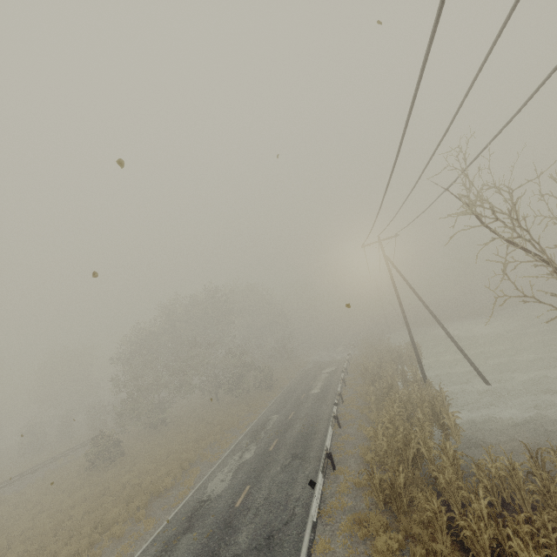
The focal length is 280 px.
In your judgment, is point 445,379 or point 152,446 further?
point 152,446

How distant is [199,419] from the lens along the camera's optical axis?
30938 mm

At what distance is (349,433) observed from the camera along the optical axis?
17.3 meters

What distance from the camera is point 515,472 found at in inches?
348

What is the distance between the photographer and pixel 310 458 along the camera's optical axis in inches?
599

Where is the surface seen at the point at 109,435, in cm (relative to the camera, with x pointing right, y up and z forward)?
(-1464, -1359, 2409)

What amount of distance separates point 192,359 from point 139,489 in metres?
15.2

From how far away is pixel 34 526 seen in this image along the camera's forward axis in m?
16.3

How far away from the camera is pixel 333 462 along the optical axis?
1369cm

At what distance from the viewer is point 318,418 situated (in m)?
20.8

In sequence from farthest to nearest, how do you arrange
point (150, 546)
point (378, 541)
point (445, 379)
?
1. point (445, 379)
2. point (150, 546)
3. point (378, 541)

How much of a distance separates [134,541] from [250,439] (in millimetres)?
8901

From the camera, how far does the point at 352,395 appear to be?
2472cm

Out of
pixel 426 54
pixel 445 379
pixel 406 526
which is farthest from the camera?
pixel 445 379

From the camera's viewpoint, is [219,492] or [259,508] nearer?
[259,508]

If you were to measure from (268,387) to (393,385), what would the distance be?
19175 millimetres

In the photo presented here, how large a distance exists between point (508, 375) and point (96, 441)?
33424 millimetres

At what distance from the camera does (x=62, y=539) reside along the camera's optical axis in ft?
46.4
